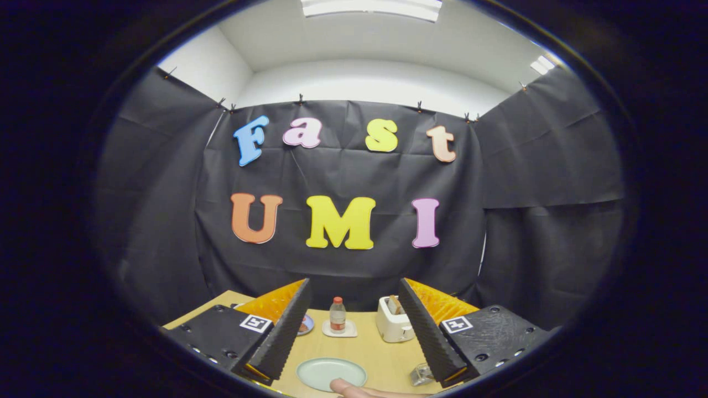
I want to know how far the bottle at (337, 315) is from the camera. In mm, please.
It's about 508mm away.

Distance to the surface at (257, 208) exceeds distance to the toaster at (394, 325) by how much? In mm, please.
It's 404mm farther away.

Find the depth of the surface at (326, 114). In mm, please.
It's about 935mm away.

